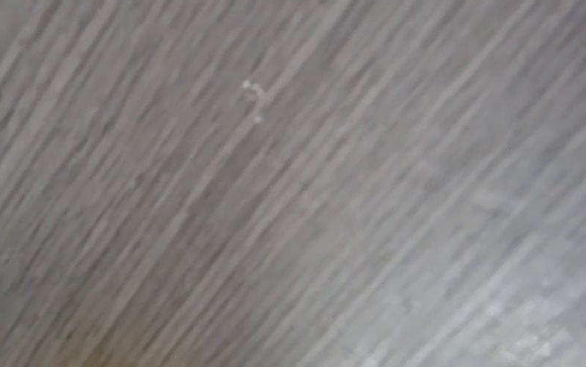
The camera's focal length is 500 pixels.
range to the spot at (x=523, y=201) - 10 centimeters
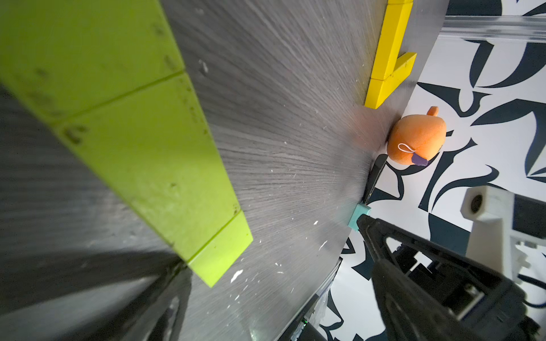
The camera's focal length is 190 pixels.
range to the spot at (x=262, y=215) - 14 centimeters
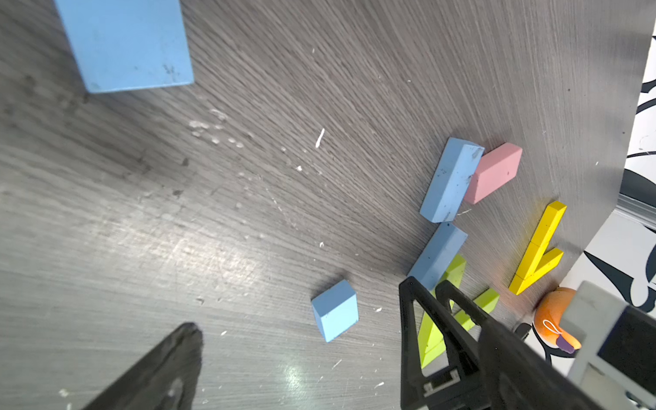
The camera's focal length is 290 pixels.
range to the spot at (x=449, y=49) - 17 centimeters
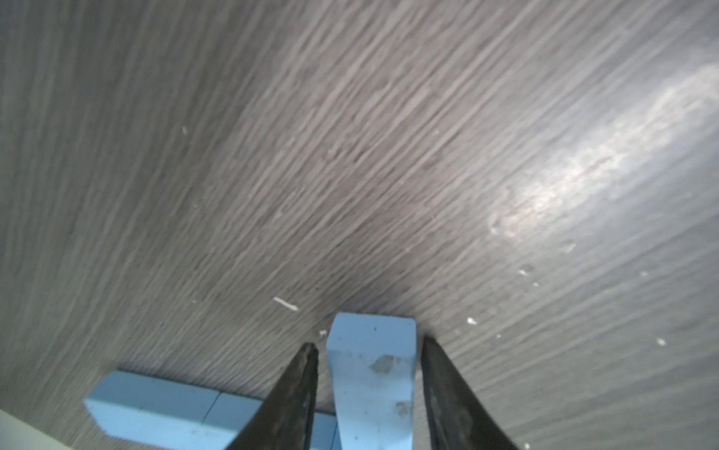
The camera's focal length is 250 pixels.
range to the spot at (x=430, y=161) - 7 centimeters
